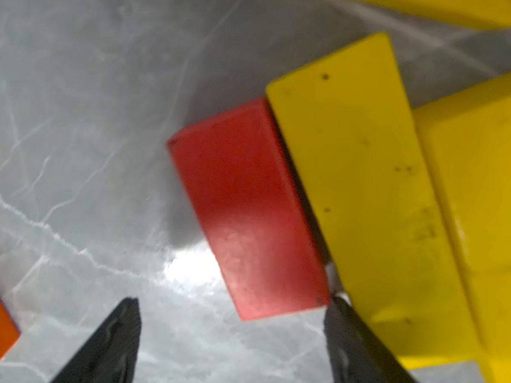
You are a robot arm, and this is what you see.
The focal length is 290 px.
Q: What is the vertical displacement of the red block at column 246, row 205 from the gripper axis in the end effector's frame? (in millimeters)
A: up 39
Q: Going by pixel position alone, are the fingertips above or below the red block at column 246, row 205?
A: below
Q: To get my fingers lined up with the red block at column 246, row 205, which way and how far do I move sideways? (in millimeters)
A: right 7
